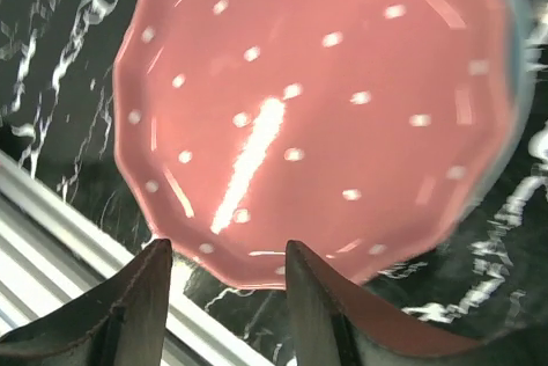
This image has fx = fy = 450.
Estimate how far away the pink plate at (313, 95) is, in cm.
22.2
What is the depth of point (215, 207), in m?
0.248
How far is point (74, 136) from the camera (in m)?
0.316
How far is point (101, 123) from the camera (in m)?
0.308
